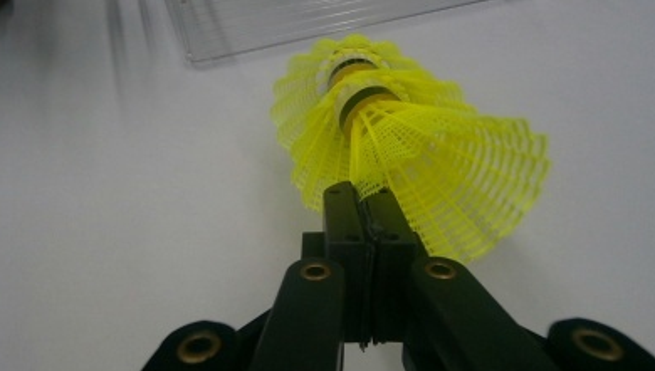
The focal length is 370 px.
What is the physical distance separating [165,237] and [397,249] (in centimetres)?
11.1

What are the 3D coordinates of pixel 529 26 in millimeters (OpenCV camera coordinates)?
(135, -107, 245)

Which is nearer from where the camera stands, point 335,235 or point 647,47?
point 335,235

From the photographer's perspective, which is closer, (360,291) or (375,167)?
(360,291)

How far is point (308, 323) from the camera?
0.06m

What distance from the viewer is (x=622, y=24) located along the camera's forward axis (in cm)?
24.8

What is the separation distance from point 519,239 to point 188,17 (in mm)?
235

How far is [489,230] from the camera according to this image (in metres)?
0.15

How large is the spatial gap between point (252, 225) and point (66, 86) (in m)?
0.14

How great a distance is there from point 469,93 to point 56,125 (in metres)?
0.22

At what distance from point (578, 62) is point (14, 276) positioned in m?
0.31

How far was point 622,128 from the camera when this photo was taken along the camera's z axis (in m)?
0.19

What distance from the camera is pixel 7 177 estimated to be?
165 mm

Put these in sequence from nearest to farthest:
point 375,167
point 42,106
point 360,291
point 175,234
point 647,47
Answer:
point 360,291 → point 375,167 → point 175,234 → point 42,106 → point 647,47

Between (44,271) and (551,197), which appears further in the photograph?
(551,197)

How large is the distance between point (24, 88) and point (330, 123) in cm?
17.9

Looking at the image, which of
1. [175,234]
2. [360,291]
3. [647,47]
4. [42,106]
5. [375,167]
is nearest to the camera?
[360,291]

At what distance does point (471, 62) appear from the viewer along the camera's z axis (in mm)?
221

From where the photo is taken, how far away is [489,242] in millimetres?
143

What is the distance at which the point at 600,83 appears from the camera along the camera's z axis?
0.21m

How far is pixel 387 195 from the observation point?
10.1 cm

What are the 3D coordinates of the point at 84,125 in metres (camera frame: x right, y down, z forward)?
(-0.125, -0.031, 0.185)

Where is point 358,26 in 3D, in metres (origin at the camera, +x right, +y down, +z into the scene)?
(0.020, -0.105, 0.239)
